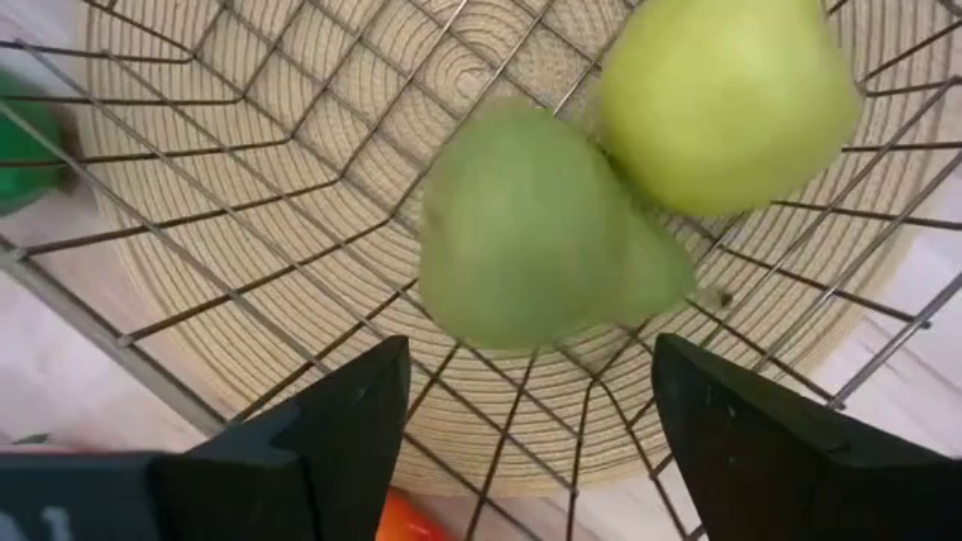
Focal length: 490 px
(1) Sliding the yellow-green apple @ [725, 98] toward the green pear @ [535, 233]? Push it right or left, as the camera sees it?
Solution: left
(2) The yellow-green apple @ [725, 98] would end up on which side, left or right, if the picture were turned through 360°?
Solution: right
